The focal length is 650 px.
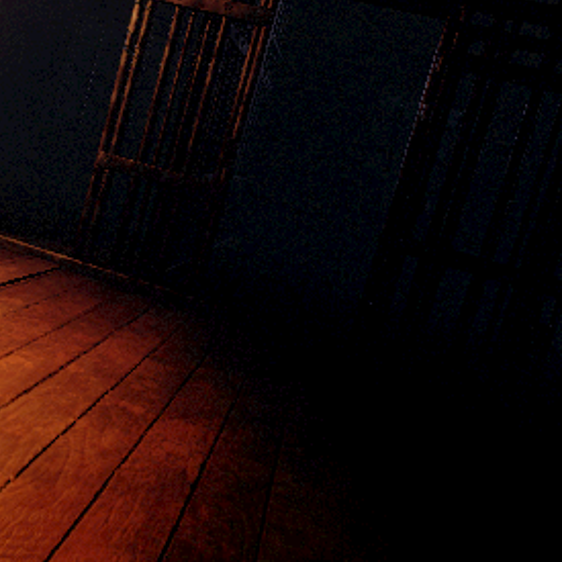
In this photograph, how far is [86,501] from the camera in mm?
1913

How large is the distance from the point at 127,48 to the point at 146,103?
1020 cm

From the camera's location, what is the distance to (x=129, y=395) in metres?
2.74

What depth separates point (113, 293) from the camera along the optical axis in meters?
4.23

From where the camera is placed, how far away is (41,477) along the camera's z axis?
1949mm

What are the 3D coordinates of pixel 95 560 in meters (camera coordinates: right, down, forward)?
(-0.48, 0.69, 1.66)

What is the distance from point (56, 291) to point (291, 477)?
206 cm

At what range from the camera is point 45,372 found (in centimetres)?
268

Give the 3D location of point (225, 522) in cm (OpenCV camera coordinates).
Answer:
(-19, 72, 207)

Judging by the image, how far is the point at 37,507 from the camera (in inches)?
71.0

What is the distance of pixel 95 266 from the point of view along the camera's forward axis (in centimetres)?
445

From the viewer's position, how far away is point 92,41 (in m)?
8.13

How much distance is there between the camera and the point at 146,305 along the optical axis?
419 cm

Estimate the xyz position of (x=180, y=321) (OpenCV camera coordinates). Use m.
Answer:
(-0.66, 0.24, 4.07)

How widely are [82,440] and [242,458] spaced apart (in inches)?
23.9
